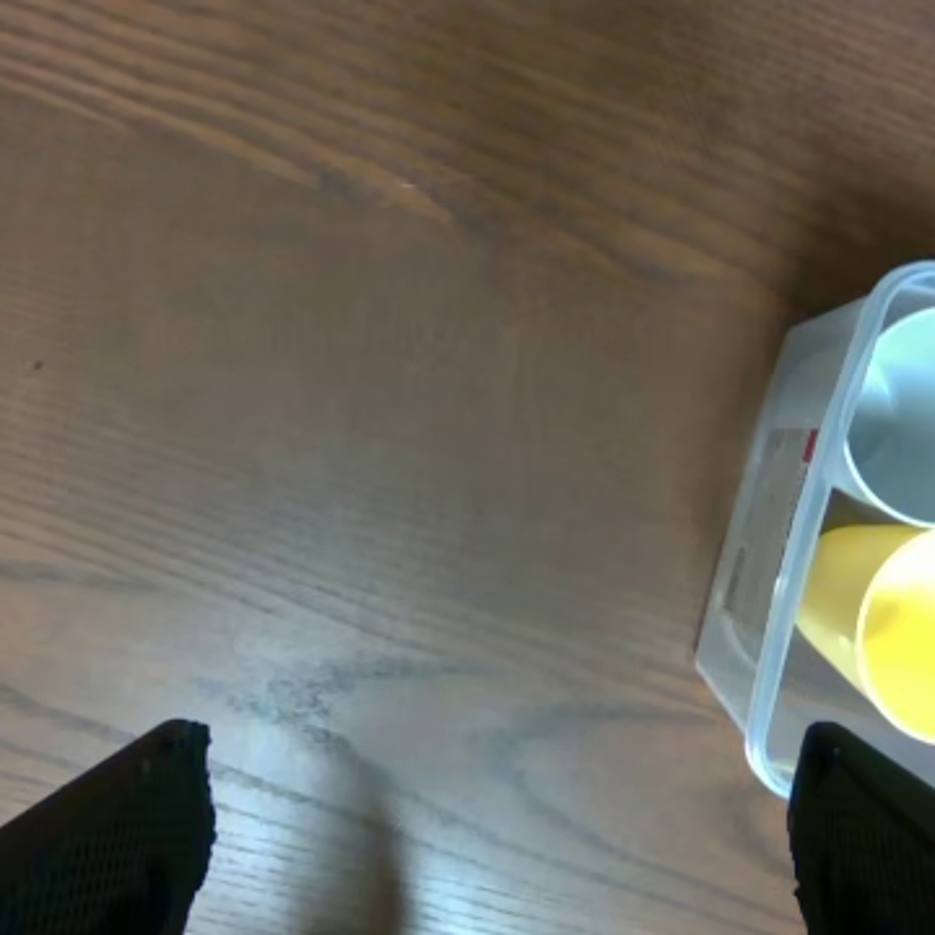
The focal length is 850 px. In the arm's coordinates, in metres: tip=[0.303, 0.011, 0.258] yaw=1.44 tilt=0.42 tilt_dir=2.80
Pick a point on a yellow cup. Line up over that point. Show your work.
Yellow cup: at (931, 606)
Where the gripper would land: (428, 517)
Offset right in the picture ≈ 0.191 m
Offset up in the picture ≈ -0.028 m
Picture right, in the arm's axes = (cos(yaw), sin(yaw)) = (cos(1.44), sin(1.44)) = (0.130, 0.991)
Picture up, in the arm's axes = (-sin(yaw), cos(yaw)) = (-0.991, 0.130)
Move = offset right × picture right + offset up × picture up = 0.191 × (0.130, 0.991) + (-0.028) × (-0.991, 0.130) = (0.053, 0.186) m
Target = tip + move = (0.303, 0.011) + (0.053, 0.186) = (0.356, 0.197) m
Length of the move = √(0.053² + 0.186²) = 0.193 m
Lined up to begin with (within 0.02 m)? 0.193 ≥ 0.02, so no
